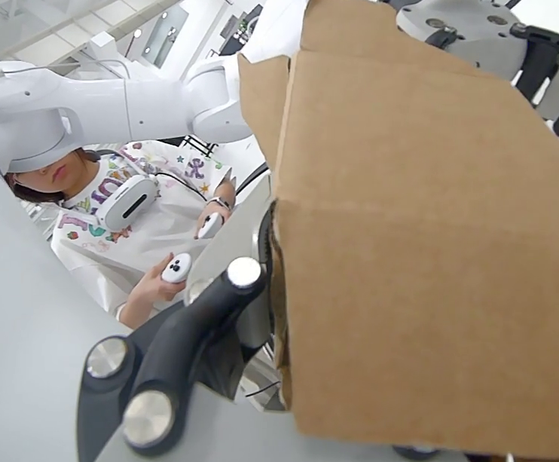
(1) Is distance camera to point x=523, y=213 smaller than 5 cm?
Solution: no
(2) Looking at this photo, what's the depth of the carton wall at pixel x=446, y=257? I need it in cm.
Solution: 6.8 cm
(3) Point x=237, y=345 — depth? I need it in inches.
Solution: 3.4 in
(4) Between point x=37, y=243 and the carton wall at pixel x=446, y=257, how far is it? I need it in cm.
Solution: 44.8 cm
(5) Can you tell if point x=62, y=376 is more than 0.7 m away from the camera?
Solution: no
